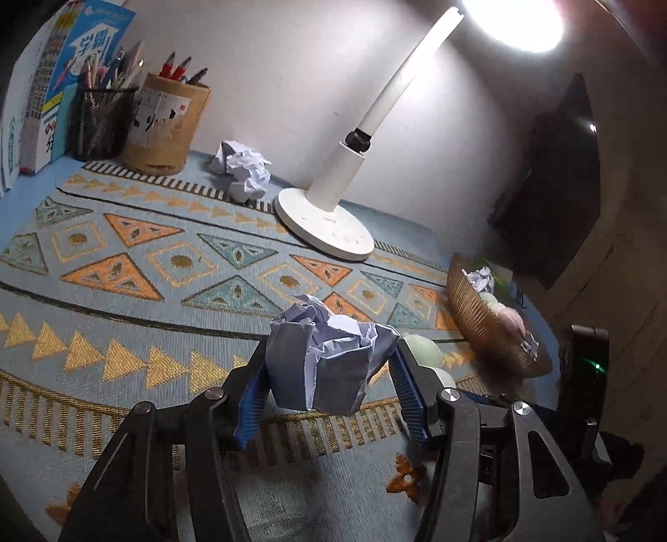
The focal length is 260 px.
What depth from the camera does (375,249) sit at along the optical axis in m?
0.412

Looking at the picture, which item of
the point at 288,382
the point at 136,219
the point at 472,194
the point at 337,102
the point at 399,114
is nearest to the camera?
the point at 288,382

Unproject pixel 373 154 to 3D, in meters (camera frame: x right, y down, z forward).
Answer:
(0.076, -0.220, 0.412)

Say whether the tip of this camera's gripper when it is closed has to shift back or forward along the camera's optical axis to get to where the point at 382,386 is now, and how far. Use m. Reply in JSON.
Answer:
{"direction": "forward", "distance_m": 0.063}

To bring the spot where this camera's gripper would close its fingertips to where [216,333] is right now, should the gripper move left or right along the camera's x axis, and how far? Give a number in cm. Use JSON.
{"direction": "left", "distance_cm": 7.5}

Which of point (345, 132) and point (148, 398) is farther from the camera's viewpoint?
point (345, 132)

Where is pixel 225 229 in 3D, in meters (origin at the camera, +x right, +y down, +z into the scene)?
(-0.107, -0.050, 0.242)

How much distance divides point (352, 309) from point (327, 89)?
1.060 ft

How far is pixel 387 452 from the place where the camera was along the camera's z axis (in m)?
0.146

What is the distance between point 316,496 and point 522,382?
45.6 cm

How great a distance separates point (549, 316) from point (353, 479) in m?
2.474

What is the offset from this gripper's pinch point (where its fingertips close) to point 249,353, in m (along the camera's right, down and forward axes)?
(-0.052, 0.014, 0.027)

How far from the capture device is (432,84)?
0.332 meters

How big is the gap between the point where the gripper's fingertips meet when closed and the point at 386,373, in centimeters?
10.4

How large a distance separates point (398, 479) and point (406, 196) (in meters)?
0.489

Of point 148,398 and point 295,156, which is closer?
point 148,398

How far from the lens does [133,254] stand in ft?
0.505

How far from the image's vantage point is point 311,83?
298 mm

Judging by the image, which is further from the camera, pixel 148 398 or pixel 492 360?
pixel 492 360

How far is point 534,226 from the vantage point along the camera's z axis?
21.21 inches

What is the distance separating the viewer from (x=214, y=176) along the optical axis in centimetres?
31.4

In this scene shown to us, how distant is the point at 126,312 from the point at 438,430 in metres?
0.173

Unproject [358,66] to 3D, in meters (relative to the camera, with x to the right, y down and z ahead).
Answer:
(0.043, -0.325, 0.292)

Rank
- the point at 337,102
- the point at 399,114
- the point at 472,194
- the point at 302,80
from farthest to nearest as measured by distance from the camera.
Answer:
the point at 472,194, the point at 399,114, the point at 337,102, the point at 302,80

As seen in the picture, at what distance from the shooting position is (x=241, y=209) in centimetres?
28.7

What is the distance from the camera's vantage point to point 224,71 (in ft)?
0.805

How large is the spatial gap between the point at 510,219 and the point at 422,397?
593 mm
